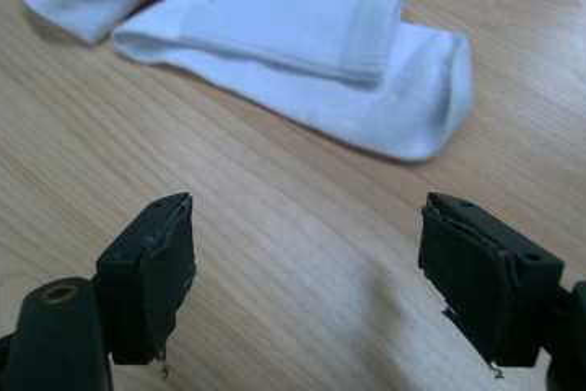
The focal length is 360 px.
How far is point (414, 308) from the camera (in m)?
0.12
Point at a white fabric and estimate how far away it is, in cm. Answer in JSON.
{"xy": [88, 18], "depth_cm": 18.2}
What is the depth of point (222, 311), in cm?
12.5
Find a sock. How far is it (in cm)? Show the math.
Pixel: (327, 38)
Endpoints: (160, 40), (389, 40)
Span in the image = 389 − 160 = 229 px
Actual span ≈ 10.7 cm
Depth = focal length × actual span / span in the image = 360 × 10.7 / 229 = 16.8 cm
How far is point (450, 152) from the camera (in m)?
0.15
